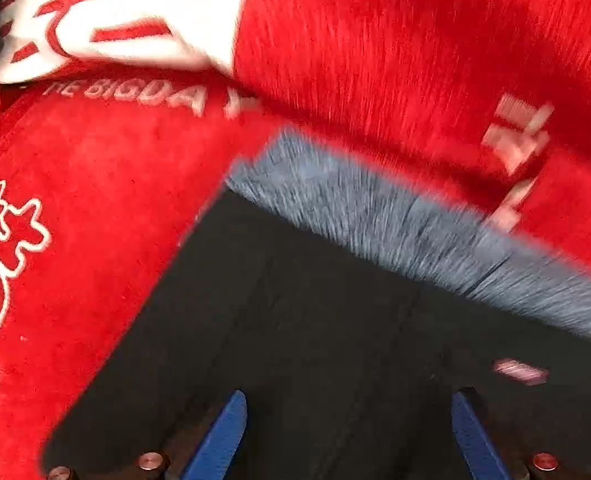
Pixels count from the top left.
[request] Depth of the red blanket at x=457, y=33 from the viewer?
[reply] 16.0 cm
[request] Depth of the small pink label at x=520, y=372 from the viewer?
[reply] 11.0 cm
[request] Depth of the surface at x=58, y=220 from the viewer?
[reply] 18.9 cm
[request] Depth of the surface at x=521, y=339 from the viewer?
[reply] 11.6 cm
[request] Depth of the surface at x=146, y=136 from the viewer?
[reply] 21.5 cm
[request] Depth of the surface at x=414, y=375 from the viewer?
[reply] 11.7 cm
